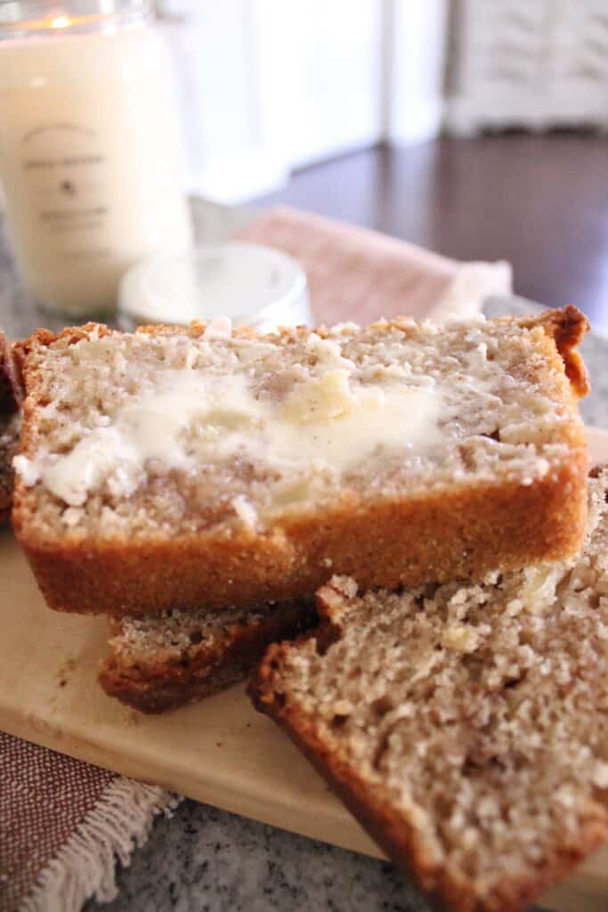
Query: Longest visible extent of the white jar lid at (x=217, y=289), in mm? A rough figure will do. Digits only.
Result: 64
